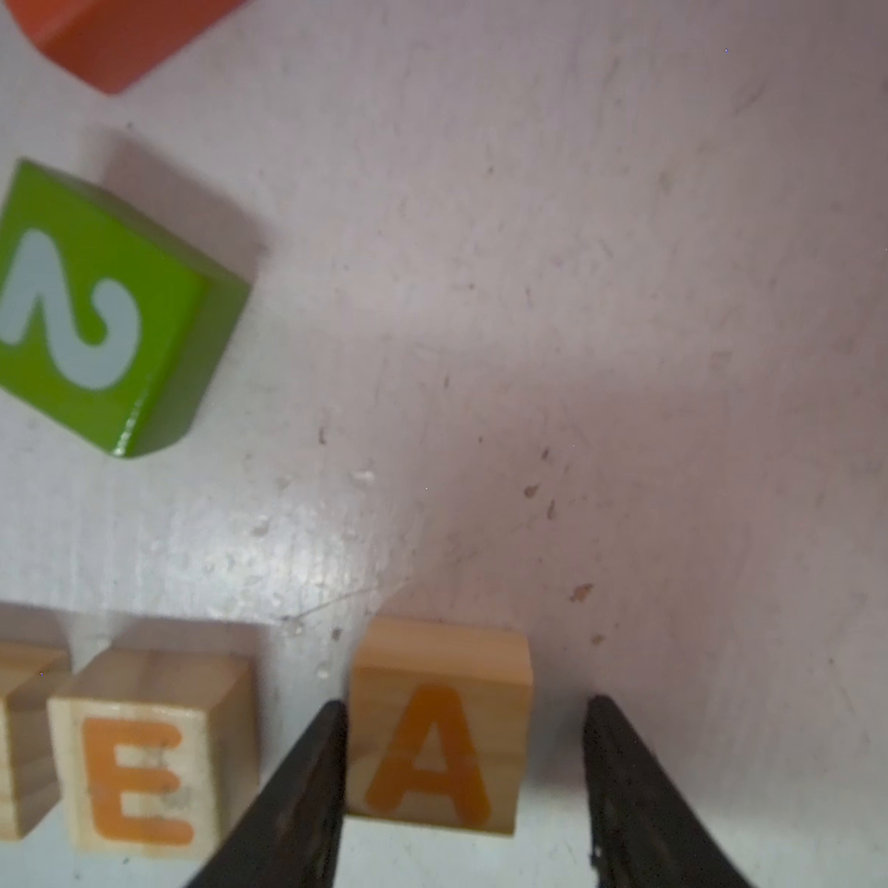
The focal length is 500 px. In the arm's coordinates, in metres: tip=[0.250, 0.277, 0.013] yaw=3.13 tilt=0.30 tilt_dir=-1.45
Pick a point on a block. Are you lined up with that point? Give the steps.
Block: pixel (438, 757)
Where the gripper would land: (479, 727)
Offset right in the picture: about -0.006 m
Offset up in the picture: about 0.005 m (measured parallel to the ground, though from here the point appears below the landing spot)
Picture right, in the arm's axes = (cos(yaw), sin(yaw)) = (cos(3.13), sin(3.13)) = (-1.000, 0.012)
Picture up, in the arm's axes = (-sin(yaw), cos(yaw)) = (-0.012, -1.000)
Move = offset right * picture right + offset up * picture up = -0.006 * (-1.000, 0.012) + 0.005 * (-0.012, -1.000) = (0.006, -0.005) m
Goal = tip + move = (0.250, 0.277) + (0.006, -0.005) = (0.256, 0.272) m
Length of the move = sqrt(0.006^2 + (-0.005)^2) = 0.008 m
Lined up (within 0.02 m)? 0.008 < 0.02, so yes
